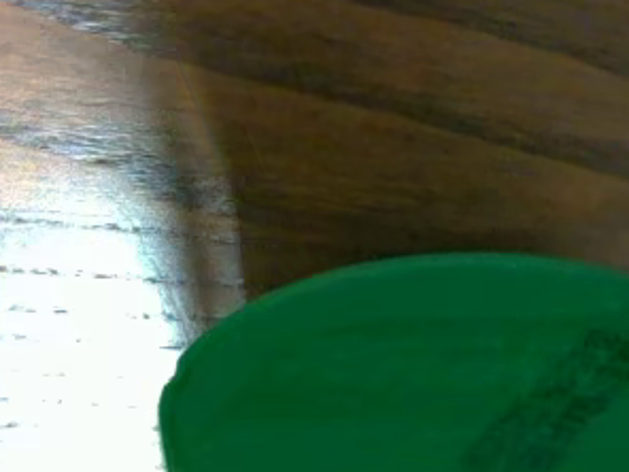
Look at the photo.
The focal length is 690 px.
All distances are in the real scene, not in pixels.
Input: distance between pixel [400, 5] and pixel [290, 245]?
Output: 1.5 in
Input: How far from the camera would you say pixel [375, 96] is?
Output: 4.0 in
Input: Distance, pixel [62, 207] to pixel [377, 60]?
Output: 2.0 in
